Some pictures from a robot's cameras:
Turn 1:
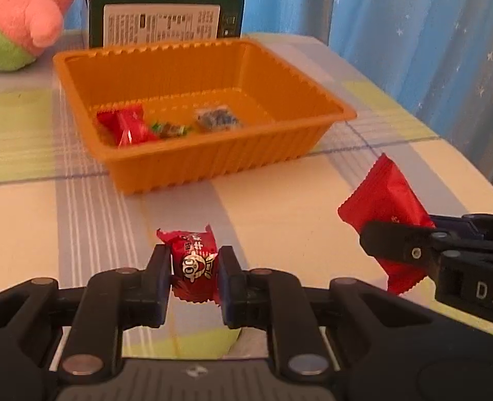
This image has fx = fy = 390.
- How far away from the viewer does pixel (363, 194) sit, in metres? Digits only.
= 0.208
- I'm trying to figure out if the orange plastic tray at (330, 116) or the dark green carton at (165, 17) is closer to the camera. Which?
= orange plastic tray
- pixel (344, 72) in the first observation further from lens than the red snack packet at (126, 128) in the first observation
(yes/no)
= Yes
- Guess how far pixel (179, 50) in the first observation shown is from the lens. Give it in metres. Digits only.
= 0.451
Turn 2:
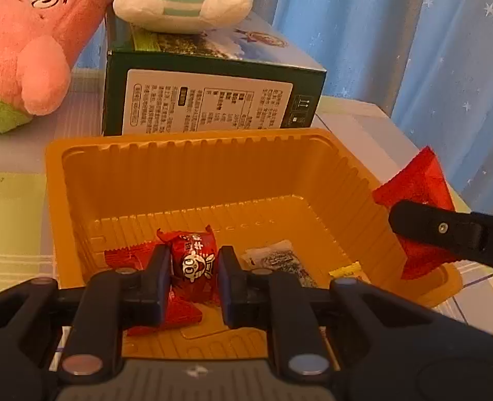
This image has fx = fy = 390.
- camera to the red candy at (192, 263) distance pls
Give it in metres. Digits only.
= 0.146
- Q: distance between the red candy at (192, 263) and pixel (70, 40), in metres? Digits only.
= 0.328
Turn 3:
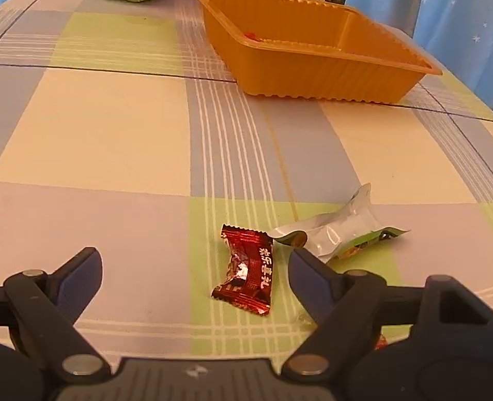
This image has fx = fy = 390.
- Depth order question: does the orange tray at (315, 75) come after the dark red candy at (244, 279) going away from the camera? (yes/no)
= Yes
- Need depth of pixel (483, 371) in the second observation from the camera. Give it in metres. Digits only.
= 0.057
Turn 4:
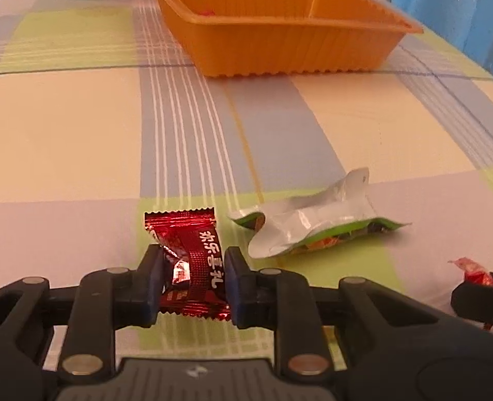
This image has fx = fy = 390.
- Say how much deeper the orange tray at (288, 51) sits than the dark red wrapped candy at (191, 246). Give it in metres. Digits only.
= 0.179
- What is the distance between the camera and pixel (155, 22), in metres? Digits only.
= 0.429
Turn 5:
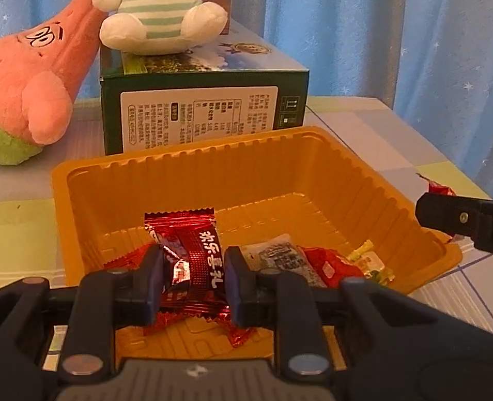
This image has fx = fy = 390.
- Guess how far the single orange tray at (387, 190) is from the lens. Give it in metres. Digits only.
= 0.331
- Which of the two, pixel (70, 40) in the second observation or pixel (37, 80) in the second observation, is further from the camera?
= pixel (70, 40) in the second observation
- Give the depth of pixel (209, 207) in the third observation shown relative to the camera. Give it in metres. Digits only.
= 0.270
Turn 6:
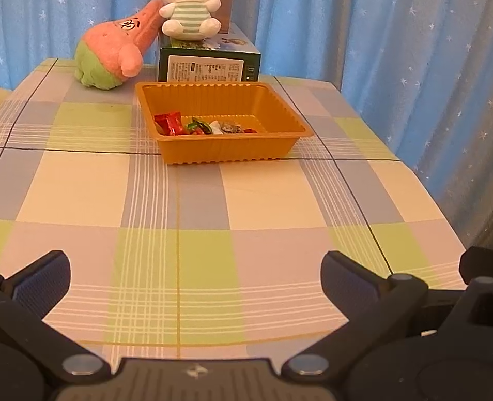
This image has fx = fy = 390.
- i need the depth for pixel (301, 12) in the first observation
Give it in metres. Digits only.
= 0.791
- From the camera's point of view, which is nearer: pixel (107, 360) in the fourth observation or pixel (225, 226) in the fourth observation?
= pixel (107, 360) in the fourth observation
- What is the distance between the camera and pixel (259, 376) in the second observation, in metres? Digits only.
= 0.061
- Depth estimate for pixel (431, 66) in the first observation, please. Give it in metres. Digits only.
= 0.948
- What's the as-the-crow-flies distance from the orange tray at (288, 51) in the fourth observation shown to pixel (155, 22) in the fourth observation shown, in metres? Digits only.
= 0.193
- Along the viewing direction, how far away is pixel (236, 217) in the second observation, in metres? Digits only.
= 0.357
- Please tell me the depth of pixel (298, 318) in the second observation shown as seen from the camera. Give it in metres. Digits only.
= 0.081
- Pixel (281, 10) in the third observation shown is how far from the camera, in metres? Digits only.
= 0.496
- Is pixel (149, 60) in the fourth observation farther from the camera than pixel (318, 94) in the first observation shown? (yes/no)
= No
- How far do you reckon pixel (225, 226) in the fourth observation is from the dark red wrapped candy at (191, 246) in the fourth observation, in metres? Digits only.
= 0.072
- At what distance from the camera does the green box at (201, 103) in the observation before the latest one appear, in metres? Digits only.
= 0.352
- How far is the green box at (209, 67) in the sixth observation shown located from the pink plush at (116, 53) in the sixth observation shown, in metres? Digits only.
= 0.201
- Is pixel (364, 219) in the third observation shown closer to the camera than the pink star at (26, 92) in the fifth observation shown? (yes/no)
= Yes
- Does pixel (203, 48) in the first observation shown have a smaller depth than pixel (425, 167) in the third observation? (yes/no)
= No
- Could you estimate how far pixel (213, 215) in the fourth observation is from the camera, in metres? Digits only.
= 0.174
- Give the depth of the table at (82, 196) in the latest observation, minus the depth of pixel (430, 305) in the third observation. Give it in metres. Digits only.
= 0.442
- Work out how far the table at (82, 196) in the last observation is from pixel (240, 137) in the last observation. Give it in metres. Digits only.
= 0.256
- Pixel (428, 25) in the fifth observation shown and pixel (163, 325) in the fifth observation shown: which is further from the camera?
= pixel (428, 25) in the fifth observation shown
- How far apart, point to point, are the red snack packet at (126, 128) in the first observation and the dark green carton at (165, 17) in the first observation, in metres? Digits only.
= 0.183
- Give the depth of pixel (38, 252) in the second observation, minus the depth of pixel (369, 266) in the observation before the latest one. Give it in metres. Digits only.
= -0.053
